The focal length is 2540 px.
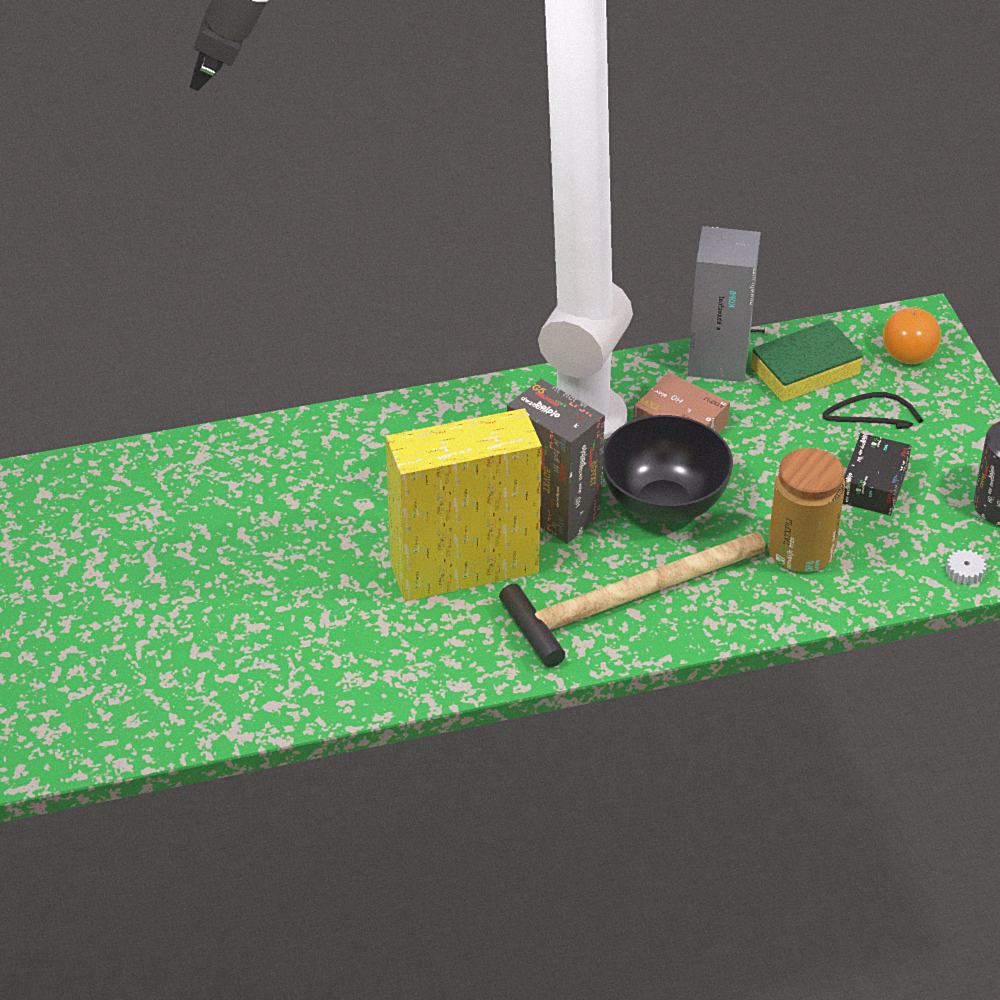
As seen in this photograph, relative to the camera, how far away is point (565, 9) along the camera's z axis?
259.8cm

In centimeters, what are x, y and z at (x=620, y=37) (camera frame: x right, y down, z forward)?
(23.9, -91.6, 502.6)

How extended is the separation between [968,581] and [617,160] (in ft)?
6.69

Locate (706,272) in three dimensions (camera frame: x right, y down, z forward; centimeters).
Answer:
(24.4, -26.8, 299.1)

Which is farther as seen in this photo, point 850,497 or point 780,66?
point 780,66

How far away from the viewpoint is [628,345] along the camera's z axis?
14.334ft

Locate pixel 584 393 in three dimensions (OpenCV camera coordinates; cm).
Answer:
(9.8, -12.4, 295.6)

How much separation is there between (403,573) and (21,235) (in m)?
2.00

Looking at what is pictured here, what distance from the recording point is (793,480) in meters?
2.79

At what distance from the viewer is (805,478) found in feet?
9.18

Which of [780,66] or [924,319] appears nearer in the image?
[924,319]

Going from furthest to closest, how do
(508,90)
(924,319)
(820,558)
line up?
(508,90) → (924,319) → (820,558)

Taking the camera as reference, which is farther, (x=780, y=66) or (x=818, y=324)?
(x=780, y=66)

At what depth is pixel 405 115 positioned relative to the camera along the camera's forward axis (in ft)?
15.87

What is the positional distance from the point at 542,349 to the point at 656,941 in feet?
3.22

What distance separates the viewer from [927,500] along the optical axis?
295.9 cm

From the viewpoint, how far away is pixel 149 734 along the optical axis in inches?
106.32

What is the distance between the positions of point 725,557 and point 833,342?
0.39 metres

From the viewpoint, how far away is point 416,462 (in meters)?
2.71

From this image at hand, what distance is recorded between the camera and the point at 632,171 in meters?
4.72

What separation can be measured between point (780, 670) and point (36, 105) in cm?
194.2

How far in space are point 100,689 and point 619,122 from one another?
7.775 ft

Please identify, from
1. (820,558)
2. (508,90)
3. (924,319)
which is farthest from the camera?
(508,90)
